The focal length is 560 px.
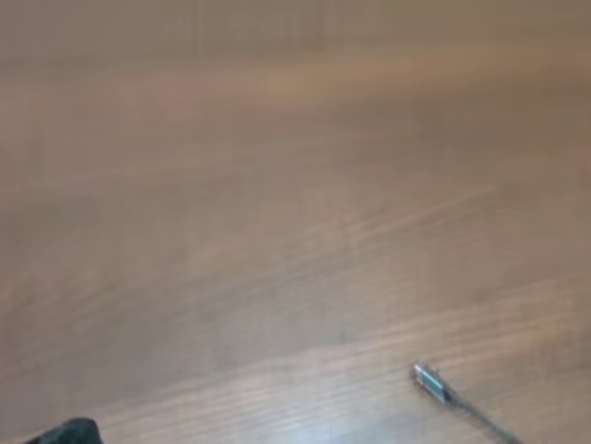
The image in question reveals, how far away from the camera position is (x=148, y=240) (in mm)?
496

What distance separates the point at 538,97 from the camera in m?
0.683

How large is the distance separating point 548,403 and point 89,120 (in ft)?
1.606

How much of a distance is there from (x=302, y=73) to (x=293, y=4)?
7.4cm

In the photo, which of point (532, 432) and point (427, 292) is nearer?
point (532, 432)

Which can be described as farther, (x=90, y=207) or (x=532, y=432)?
(x=90, y=207)

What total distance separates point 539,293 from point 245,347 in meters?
0.273

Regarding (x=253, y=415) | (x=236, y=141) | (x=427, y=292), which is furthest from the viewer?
(x=236, y=141)

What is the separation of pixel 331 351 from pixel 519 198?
0.274m

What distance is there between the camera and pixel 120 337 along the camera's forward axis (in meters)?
0.441

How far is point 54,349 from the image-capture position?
431mm

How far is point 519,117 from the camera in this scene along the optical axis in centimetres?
65.5

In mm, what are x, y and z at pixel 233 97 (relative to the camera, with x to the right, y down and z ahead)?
(-63, -130, 617)

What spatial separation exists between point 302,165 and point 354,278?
0.448 feet

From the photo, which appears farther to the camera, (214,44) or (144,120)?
(214,44)

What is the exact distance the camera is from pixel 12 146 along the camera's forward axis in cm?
54.7

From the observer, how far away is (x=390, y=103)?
2.112 feet

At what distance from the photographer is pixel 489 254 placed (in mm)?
522

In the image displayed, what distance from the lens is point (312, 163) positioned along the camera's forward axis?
57.0 cm

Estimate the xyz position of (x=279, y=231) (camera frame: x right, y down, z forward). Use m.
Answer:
(-0.012, 0.009, 0.515)

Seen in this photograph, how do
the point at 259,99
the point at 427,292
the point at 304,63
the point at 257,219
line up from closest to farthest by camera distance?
the point at 427,292, the point at 257,219, the point at 259,99, the point at 304,63

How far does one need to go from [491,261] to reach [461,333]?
90 millimetres

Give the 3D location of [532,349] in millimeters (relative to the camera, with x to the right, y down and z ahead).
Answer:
(206, 111, 460)
